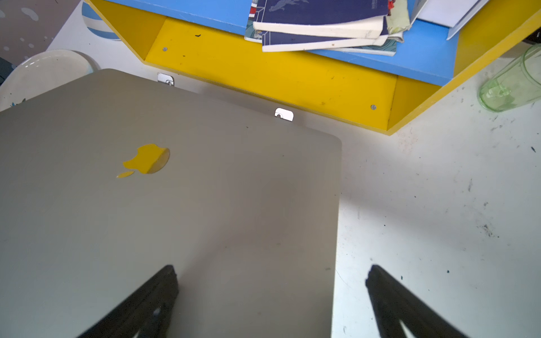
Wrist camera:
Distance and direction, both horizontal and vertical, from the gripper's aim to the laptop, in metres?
0.029 to the left; 0.001 up
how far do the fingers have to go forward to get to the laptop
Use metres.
0.044
